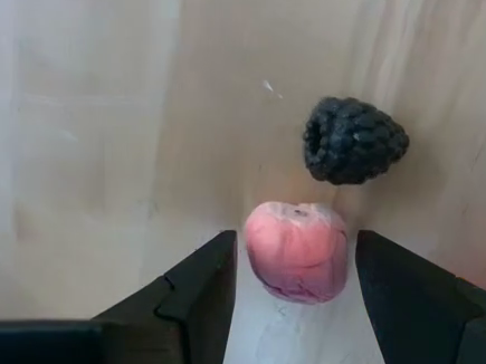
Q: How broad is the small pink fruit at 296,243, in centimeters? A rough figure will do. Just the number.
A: 3
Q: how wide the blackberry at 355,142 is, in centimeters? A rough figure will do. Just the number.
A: 3
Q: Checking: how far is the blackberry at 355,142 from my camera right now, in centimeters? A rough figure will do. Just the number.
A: 9
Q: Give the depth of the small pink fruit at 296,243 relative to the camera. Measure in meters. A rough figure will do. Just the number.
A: 0.10
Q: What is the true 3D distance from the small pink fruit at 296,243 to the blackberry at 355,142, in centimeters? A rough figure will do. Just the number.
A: 3
